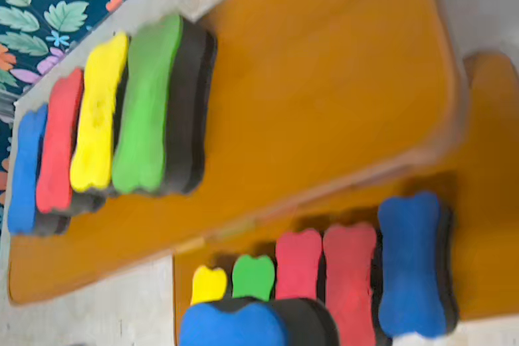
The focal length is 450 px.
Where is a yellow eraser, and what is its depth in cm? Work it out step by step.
Position in the image: (105, 66)
Endpoints: (88, 190), (107, 42)
Span in the image = sqrt((107 - 88)^2 + (190 - 42)^2) = 149 px
Physical span ≈ 6.8 cm
Depth = focal length * physical span / span in the image = 450 * 6.8 / 149 = 20.5 cm
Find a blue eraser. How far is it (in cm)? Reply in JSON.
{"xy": [415, 221], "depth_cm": 24.4}
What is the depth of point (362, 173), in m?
0.135
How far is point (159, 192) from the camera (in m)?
0.181
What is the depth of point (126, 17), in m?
0.582
